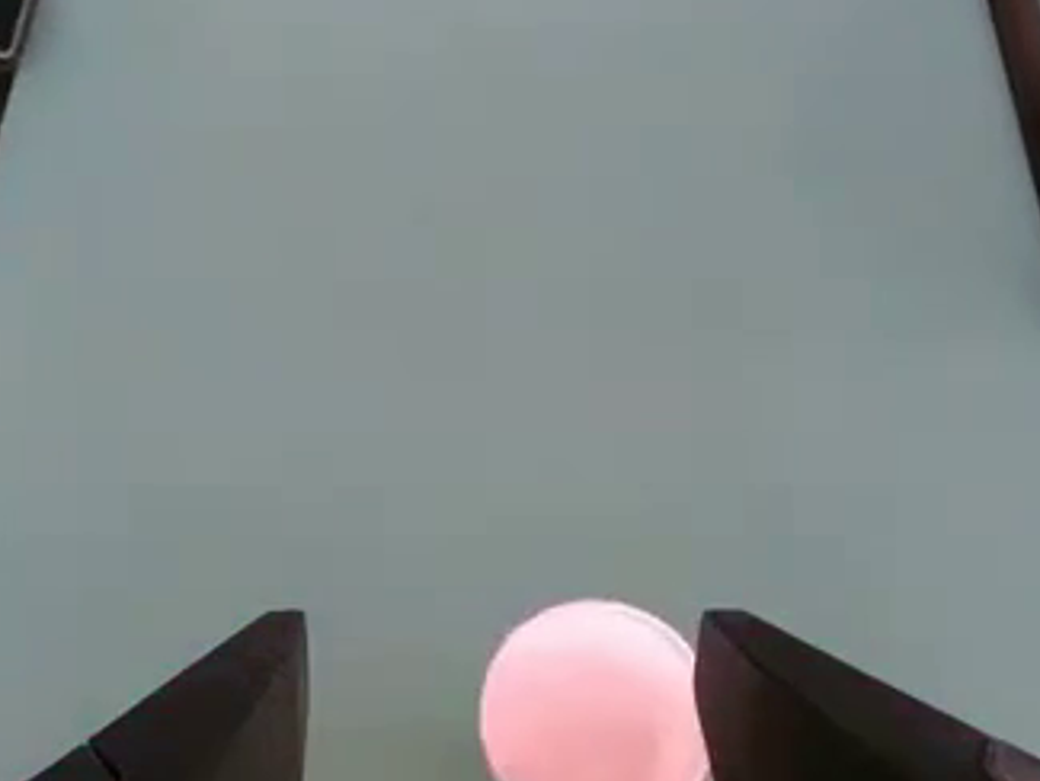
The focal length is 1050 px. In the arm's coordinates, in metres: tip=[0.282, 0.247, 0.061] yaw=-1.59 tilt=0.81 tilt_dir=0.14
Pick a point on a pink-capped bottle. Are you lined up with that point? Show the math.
Pink-capped bottle: at (593, 718)
Spot straight below the gripper: (532, 682)
Error right in the picture ~ 0.007 m
Error up in the picture ~ -0.004 m
Picture right, in the arm's axes = (cos(yaw), sin(yaw)) = (cos(-1.59), sin(-1.59)) = (-0.019, -1.000)
Picture up, in the arm's axes = (-sin(yaw), cos(yaw)) = (1.000, -0.019)
Move = error right * picture right + error up * picture up = 0.007 * (-0.019, -1.000) + (-0.004) * (1.000, -0.019) = (-0.004, -0.007) m
Target = tip + move = (0.282, 0.247) + (-0.004, -0.007) = (0.278, 0.240) m
Distance to move = sqrt((-0.004)**2 + (-0.007)**2) = 0.008 m
Lined up (within 0.02 m)? 0.008 < 0.02, so yes
